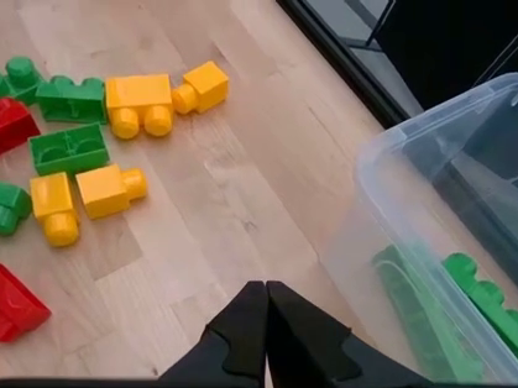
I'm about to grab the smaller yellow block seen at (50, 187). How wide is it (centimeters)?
Probably around 3.1 centimeters.
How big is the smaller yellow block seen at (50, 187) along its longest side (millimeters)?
63 millimeters end to end.
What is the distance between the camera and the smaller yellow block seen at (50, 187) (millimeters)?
Close to 340 millimeters.
